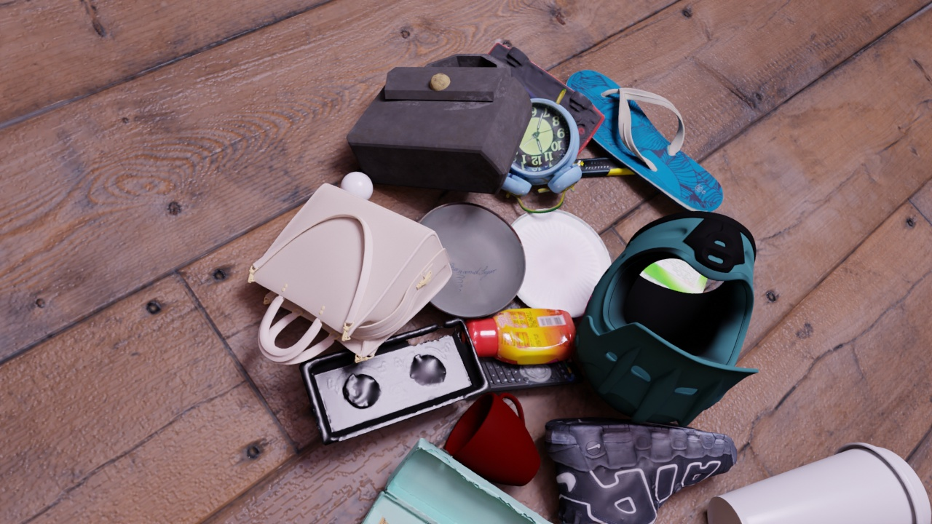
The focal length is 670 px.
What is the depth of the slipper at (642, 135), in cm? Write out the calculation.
Edges: (566, 80), (723, 196)
Actual size across the line of sight ≈ 28.1 cm
Size in the image = √((723 − 566)² + (196 − 80)²) = 195 px
Depth = focal length × actual size / size in the image = 670 × 28.1 / 195 = 96.5 cm
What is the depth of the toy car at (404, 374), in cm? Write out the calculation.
Edges: (312, 410), (478, 357)
Actual size across the line of sight ≈ 19.1 cm
Size in the image = √((478 − 312)² + (410 − 357)²) = 174 px
Depth = focal length × actual size / size in the image = 670 × 19.1 / 174 = 73.5 cm
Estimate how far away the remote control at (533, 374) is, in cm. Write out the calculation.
Edges: (484, 374), (576, 374)
Actual size across the line of sight ≈ 11.0 cm
Size in the image = 576 − 484 = 92 px
Depth = focal length × actual size / size in the image = 670 × 11.0 / 92 = 80.1 cm
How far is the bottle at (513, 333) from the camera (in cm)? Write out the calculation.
Edges: (468, 334), (575, 334)
Actual size across the line of sight ≈ 12.8 cm
Size in the image = 575 − 468 = 107 px
Depth = focal length × actual size / size in the image = 670 × 12.8 / 107 = 80.1 cm
